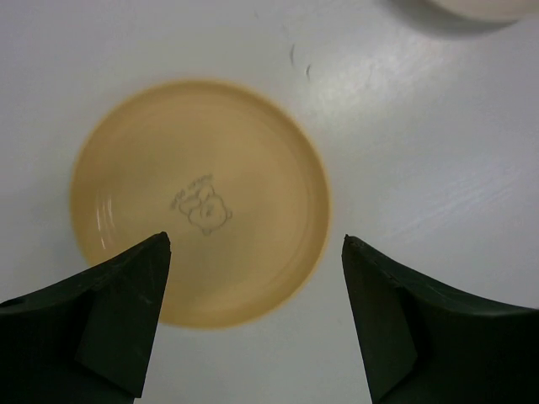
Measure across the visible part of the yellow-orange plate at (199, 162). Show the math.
Actual size: about 19.5 cm
Edges: (103, 121), (303, 283)
Size in pixels = sqrt((303 - 103)^2 + (283 - 121)^2) = 257 px
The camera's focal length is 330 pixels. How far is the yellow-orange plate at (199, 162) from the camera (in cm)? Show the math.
Distance = focal length * actual size / size in pixels = 330 * 19.5 / 257 = 25.0 cm
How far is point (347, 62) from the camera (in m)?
0.253
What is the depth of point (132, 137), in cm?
25.0
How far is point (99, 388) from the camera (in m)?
0.086
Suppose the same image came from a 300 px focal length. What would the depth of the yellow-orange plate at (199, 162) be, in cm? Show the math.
Distance = focal length * actual size / size in pixels = 300 * 19.5 / 257 = 22.8 cm
